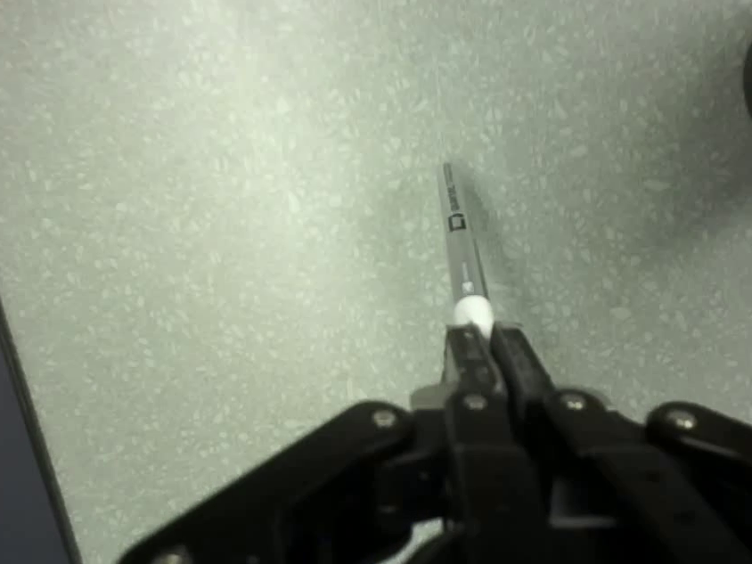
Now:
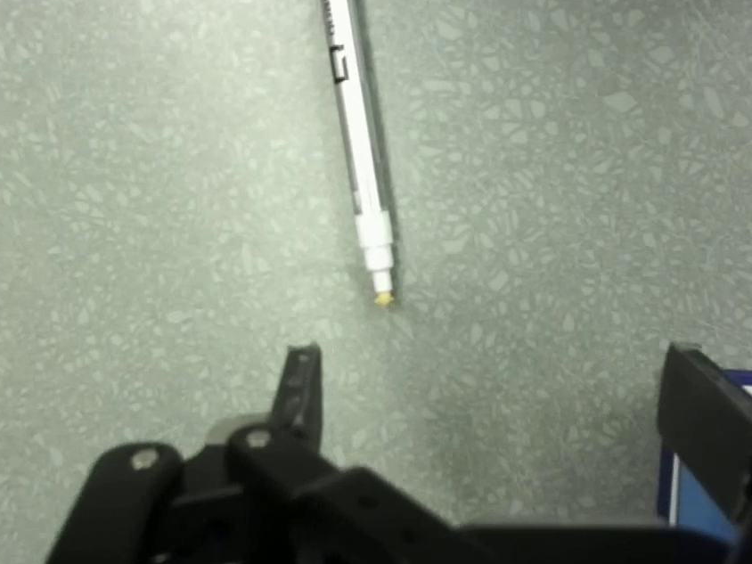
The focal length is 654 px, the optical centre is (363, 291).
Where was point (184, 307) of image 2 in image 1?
[298, 418]
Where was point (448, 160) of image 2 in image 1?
hidden
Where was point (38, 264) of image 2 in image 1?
[187, 376]
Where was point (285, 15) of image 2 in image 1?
[396, 228]
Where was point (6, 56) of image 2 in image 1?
[181, 227]
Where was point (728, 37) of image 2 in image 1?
[692, 281]
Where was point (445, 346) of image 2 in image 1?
hidden
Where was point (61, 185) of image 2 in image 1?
[212, 323]
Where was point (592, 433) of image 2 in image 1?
hidden
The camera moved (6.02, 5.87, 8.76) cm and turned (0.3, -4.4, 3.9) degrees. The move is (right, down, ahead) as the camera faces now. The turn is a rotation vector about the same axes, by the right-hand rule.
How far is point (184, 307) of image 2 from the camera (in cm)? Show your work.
Match in image 1: (298, 418)
Lens distortion: small
Corrected for the turn = (298, 418) rotated by (-0.3, 4.4, -3.9) degrees = (357, 423)
Shift in x = 357 - 184 = 173 px
Pixels from centre = 357 - 363 = -6 px
Depth = (focal length · move right - pixels from centre · move ahead) / shift = (654 · 6.02 - (-6) · 8.76) / 173 = (3937.08 - (-52.56)) / 173 = 3989.64 / 173 = 23.1 cm
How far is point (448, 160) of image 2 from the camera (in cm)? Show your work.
Match in image 1: hidden, so can't triangulate
Depth by eye ≈ 20.6 cm
